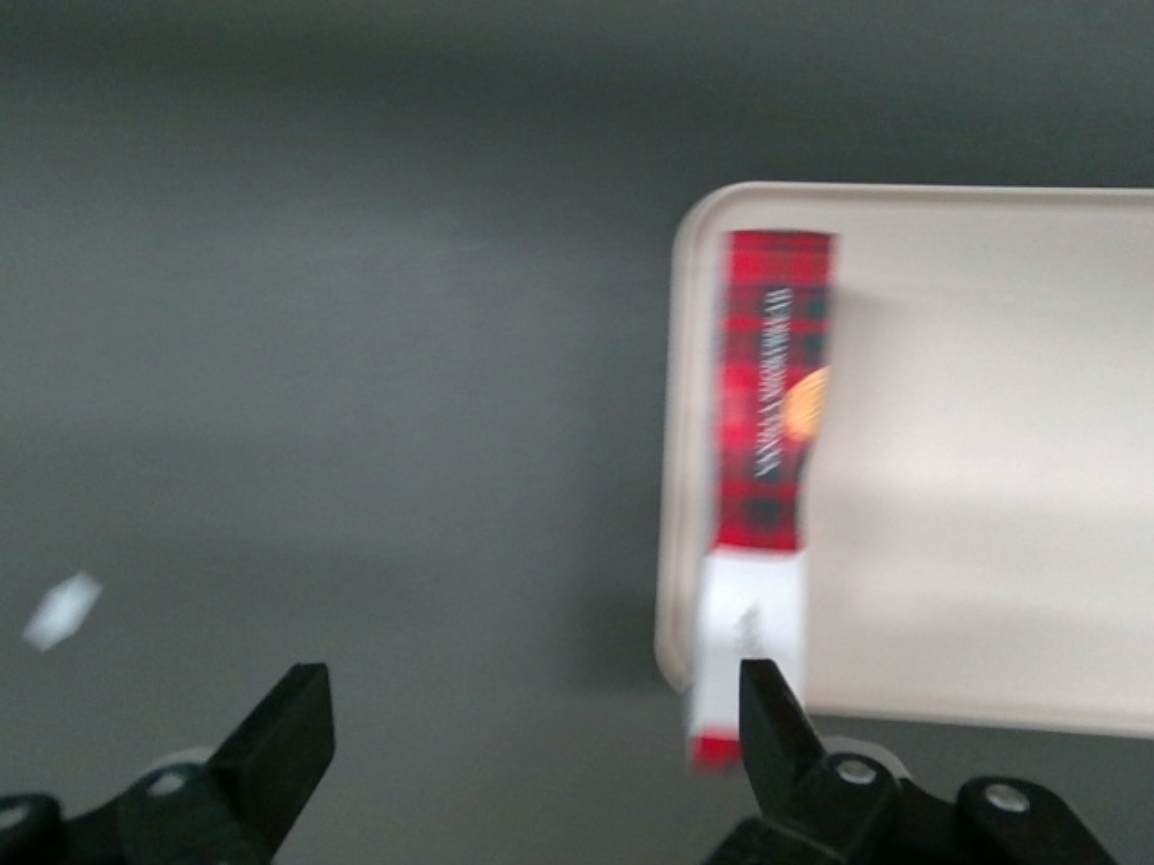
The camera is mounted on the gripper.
How wide should I open the fingers to get around the small white scrap?
Approximately 28 mm.
